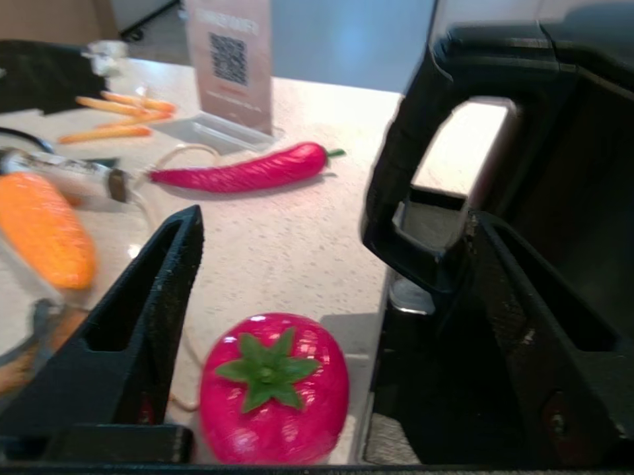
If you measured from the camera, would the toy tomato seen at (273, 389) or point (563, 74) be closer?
point (563, 74)
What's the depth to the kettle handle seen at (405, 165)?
21.0 centimetres
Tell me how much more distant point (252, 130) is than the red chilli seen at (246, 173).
7.7 centimetres
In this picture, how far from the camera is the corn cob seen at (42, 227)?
30.1 centimetres
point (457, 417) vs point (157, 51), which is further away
point (157, 51)
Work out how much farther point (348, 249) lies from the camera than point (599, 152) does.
18.0 centimetres
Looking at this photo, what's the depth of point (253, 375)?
19.2 centimetres
